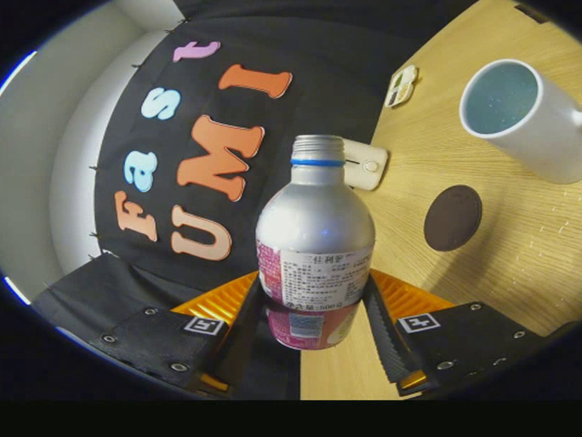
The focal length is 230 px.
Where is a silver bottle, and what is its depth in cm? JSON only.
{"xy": [316, 227], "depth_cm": 10.2}
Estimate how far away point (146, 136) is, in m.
0.92
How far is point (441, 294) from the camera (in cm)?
20.2
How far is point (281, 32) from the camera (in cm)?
84.1
